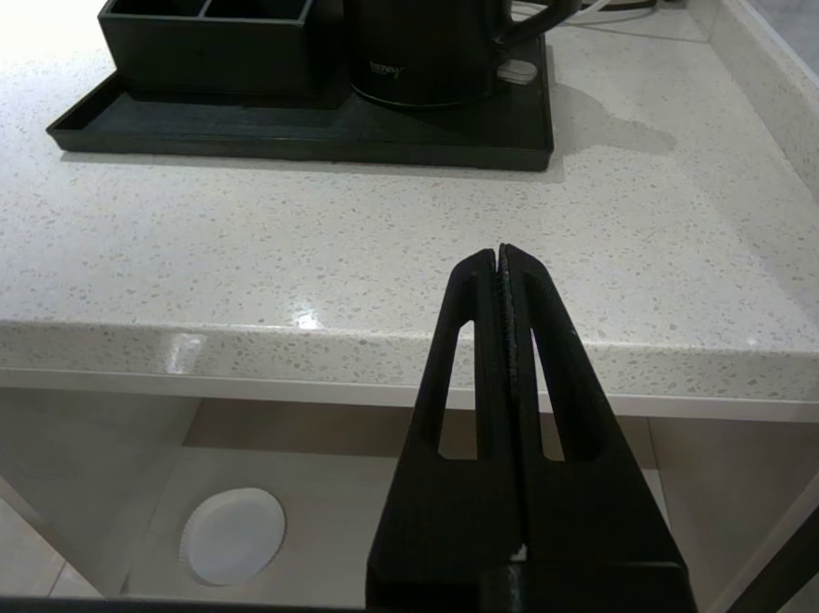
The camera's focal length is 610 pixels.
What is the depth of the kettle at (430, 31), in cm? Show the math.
True span ≈ 14.4 cm
Edges: (347, 31), (544, 31)
Span in pixels = 544 − 347 = 197 px
Distance from the camera = focal length × true span ÷ span in pixels = 610 × 14.4 ÷ 197 = 44.6 cm
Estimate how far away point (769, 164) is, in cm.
41.5
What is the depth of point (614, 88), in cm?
49.8
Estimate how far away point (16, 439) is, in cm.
43.9
